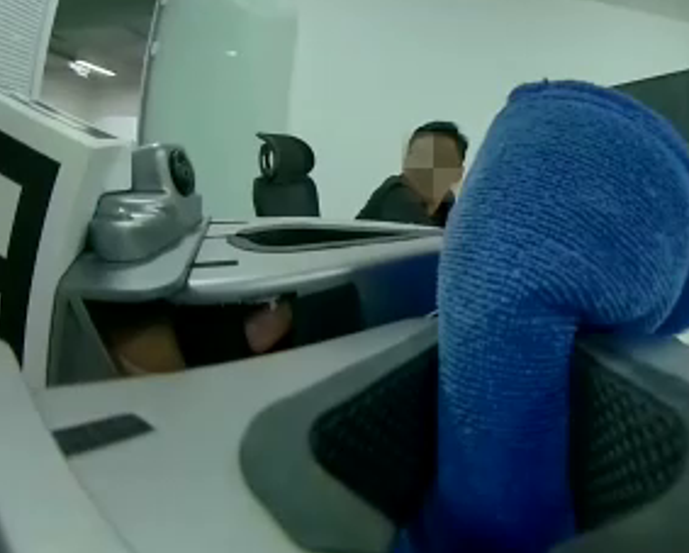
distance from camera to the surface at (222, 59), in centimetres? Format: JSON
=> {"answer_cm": 226.3}
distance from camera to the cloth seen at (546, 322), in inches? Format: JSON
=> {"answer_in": 3.0}
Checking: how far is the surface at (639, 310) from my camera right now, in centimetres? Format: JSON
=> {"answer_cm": 7.0}
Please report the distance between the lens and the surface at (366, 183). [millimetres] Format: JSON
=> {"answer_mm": 2464}
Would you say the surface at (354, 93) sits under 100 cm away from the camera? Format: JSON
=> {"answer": false}
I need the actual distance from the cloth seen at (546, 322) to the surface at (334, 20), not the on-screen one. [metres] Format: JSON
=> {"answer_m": 2.765}
